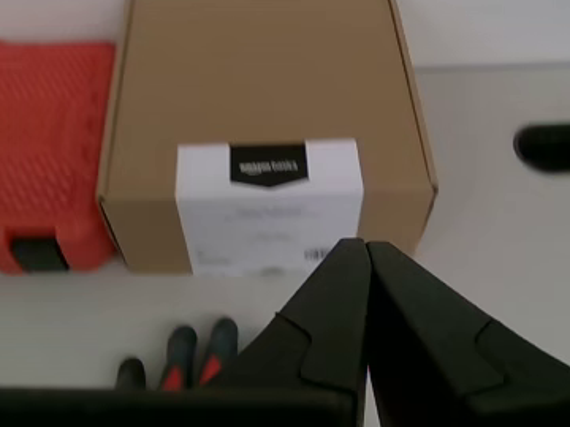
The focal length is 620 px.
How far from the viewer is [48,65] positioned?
0.514m

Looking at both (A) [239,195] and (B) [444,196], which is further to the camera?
(B) [444,196]

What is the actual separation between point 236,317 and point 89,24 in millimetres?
282

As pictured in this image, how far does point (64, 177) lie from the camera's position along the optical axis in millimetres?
458

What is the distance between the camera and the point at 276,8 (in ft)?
1.604

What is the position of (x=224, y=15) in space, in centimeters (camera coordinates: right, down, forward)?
(-4.9, -16.0, 48.5)

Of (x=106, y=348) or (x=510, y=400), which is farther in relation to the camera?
(x=106, y=348)

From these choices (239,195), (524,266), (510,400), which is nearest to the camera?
(510,400)

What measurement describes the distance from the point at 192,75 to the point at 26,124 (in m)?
0.141

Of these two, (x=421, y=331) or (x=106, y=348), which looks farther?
(x=106, y=348)

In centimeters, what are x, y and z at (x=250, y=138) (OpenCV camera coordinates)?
(-2.3, -5.2, 42.0)

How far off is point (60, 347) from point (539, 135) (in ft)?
1.450

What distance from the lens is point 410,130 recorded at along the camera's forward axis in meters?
0.426

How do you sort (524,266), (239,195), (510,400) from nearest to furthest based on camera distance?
(510,400)
(239,195)
(524,266)

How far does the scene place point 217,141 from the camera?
1.373ft

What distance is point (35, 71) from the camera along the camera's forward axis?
20.07 inches

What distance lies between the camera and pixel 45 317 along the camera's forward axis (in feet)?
1.550

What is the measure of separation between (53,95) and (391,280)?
1.541 feet

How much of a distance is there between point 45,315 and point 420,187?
0.954ft

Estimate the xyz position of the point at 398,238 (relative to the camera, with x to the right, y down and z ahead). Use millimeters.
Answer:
(83, 18, 452)

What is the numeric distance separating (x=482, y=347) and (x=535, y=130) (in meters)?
0.545

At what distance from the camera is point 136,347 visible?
1.515 ft

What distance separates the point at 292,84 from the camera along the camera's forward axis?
445 millimetres
